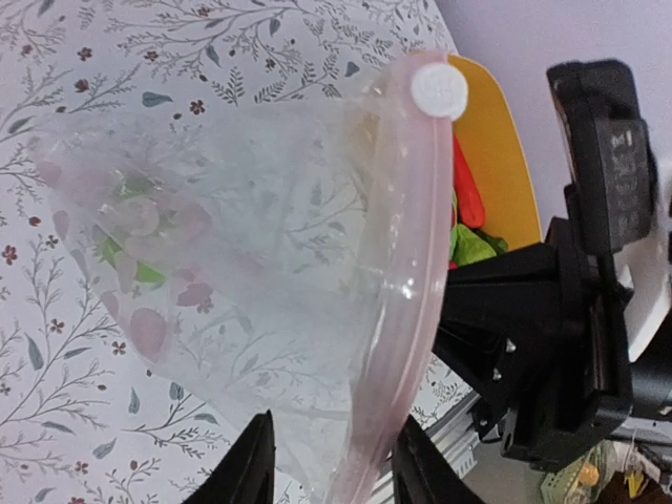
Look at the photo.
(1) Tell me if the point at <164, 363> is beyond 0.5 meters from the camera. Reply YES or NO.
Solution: NO
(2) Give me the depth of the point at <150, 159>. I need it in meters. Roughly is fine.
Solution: roughly 0.31 meters
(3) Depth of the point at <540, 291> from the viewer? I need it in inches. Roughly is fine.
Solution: roughly 5 inches
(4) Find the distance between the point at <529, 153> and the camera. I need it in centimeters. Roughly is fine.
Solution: roughly 58 centimeters
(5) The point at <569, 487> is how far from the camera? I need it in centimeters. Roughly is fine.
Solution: roughly 58 centimeters
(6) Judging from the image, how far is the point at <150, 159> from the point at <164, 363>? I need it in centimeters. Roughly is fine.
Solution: roughly 19 centimeters
